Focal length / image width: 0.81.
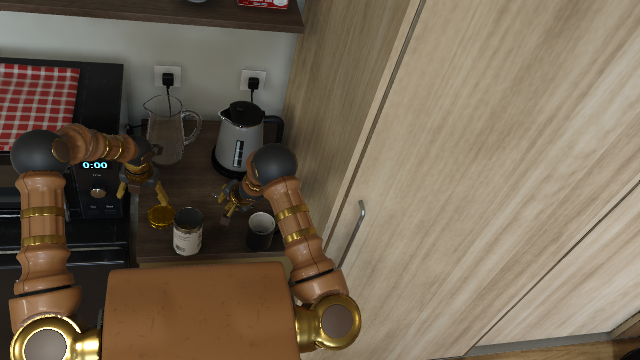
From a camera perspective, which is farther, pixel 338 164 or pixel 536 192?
pixel 536 192

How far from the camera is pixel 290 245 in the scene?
98.9cm

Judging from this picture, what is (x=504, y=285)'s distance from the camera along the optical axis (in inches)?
75.33

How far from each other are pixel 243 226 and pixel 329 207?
0.361 meters

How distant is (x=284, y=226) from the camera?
3.292 ft

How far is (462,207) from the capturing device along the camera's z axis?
1.450 metres

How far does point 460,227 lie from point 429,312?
1.873 feet

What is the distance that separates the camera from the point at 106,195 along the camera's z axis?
4.807 ft

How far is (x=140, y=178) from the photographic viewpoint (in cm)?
125.7

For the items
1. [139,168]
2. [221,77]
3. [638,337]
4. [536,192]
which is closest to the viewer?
[139,168]

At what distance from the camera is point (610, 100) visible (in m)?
1.216

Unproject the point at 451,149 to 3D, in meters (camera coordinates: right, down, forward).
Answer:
(0.314, -0.073, 1.243)

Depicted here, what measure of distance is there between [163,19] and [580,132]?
1081mm

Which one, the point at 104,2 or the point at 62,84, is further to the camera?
the point at 62,84

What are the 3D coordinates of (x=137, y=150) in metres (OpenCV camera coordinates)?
(-0.411, -0.066, 1.171)

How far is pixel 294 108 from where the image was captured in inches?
67.58

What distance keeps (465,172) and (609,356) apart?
192.9 centimetres

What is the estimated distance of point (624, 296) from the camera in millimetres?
2357

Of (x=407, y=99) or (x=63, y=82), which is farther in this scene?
(x=63, y=82)

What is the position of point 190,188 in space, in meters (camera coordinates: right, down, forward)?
(-0.411, 0.027, 1.648)

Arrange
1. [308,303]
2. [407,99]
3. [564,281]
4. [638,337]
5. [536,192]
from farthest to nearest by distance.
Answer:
[638,337], [564,281], [536,192], [407,99], [308,303]

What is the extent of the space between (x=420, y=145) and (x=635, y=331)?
2.195 meters

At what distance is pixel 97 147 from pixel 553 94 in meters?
0.982
